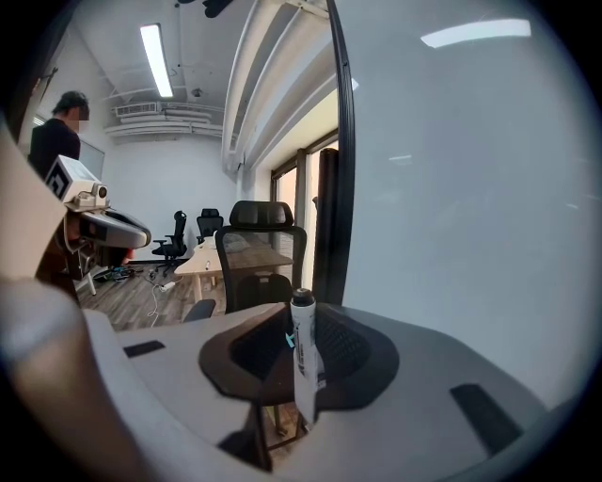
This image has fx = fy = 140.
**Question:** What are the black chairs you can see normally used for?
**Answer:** Sitting on

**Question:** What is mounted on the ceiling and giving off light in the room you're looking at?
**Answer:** A long white light fixture

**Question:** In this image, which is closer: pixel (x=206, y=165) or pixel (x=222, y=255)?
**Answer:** pixel (x=222, y=255)

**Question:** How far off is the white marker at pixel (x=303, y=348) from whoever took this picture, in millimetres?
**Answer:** 96

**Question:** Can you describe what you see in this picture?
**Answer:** A fisheye view of an office with a white and black cylindrical object upright in front, black office chairs, a wooden table, a person in dark clothes on the left and a large pale panel on the right.

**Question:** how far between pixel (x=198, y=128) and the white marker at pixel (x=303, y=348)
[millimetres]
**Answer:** 3461

